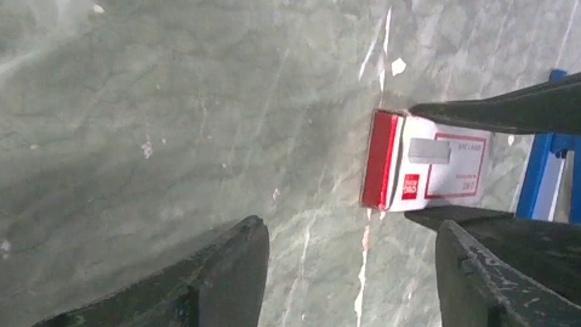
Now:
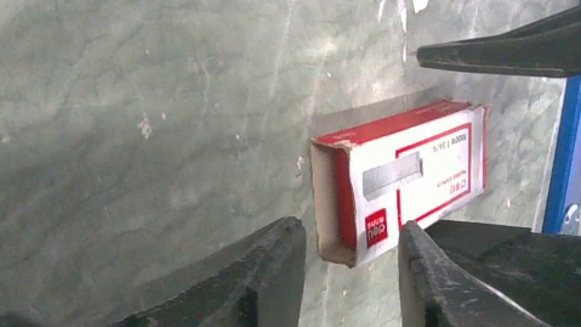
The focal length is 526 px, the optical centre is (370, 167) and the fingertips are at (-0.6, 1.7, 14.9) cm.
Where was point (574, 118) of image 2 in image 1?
[540, 162]
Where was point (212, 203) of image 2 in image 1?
[195, 220]
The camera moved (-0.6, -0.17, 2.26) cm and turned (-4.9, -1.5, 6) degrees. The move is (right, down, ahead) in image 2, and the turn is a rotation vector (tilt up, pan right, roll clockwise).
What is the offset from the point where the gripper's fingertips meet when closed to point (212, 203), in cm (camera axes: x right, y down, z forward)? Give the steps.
Same point in image 1: (195, 220)
Lens distortion: small
With the camera's turn undone = (195, 220) rotated by (4.9, 1.5, -6) degrees = (215, 192)
Shift in y = 192 - 203 = -11 px
Pixels from centre = 192 - 167 = 25 px
Depth = (focal length × move down - pixels from centre × move ahead) / shift = (526 × (-0.17) - 25 × 2.26) / (-11) = (-89.42 - 56.5) / (-11) = -145.92 / (-11) = 13.3 cm
Right of the camera = (x - centre x) × depth / focal length = (212 - 370) × 13.3 / 526 = -4.0 cm
Down from the camera = (y - centre y) × depth / focal length = (203 - 167) × 13.3 / 526 = 0.9 cm
From the fingertips = (right, down, depth) - fingertips = (-4.0, 0.9, 13.3) - (-0.6, 1.7, 14.9) = (-3.4, -0.8, -1.6) cm
Would closing now pinch that exact spot? maybe
